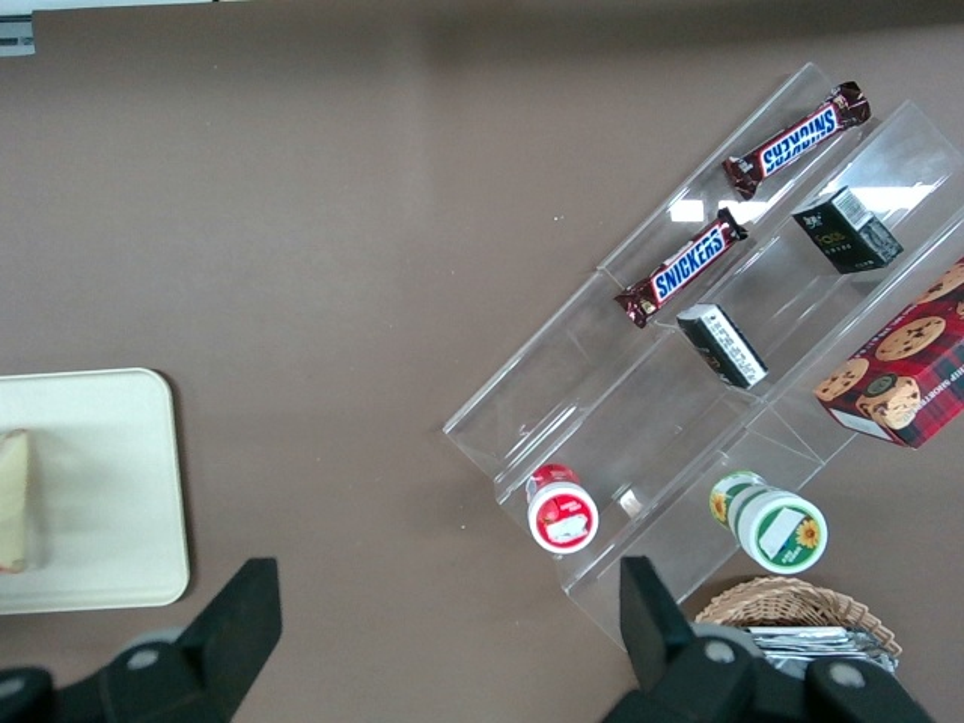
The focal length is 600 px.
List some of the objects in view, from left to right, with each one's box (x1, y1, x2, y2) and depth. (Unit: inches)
clear acrylic tray: [444, 65, 964, 640], 24.4 in
white red container: [526, 464, 598, 554], 16.4 in
chocolate bar: [615, 208, 747, 328], 21.0 in
white green container: [709, 471, 828, 574], 14.9 in
small black box: [792, 187, 902, 274], 18.5 in

